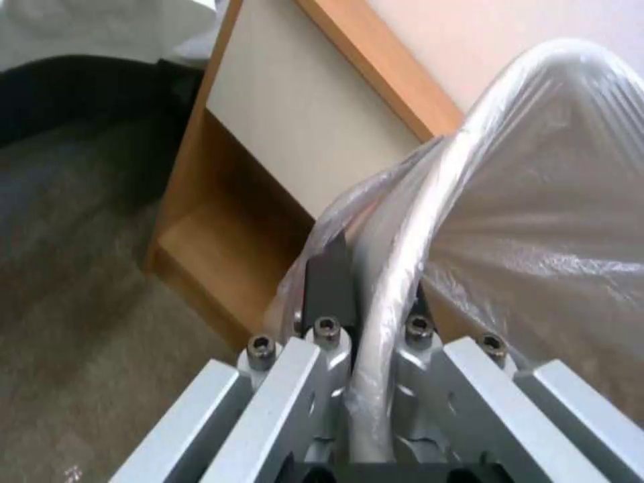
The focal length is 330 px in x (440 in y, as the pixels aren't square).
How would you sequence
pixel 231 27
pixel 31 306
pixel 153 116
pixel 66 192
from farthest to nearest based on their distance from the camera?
pixel 153 116 > pixel 66 192 > pixel 31 306 > pixel 231 27

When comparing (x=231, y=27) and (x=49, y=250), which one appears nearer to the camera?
(x=231, y=27)

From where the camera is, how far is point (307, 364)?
0.278 ft

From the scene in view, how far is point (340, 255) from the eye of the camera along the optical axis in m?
0.135

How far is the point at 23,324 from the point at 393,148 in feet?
1.675

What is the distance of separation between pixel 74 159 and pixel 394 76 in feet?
1.891

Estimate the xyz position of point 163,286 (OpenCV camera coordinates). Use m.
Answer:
(-0.284, 0.060, 0.583)

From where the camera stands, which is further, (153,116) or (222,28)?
(153,116)

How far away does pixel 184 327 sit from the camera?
1.881 feet

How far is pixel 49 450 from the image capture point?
0.397 metres

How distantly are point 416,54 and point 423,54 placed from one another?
0.014 metres

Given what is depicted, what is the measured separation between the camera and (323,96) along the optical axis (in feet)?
1.245

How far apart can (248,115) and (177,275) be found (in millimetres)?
279

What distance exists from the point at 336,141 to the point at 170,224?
0.330 meters

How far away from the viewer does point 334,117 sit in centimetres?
38.5

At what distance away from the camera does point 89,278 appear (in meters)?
0.514

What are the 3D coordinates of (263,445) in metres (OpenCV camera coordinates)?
(-0.012, 0.031, 0.066)

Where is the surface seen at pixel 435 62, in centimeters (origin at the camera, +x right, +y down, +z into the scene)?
(22.2, -26.4, 64.5)

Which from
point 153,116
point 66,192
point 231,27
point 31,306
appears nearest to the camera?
point 231,27

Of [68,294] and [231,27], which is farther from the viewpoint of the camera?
[68,294]

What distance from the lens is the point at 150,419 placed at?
1.565ft

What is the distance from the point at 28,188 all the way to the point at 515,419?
687 millimetres

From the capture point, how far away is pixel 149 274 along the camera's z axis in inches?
22.80
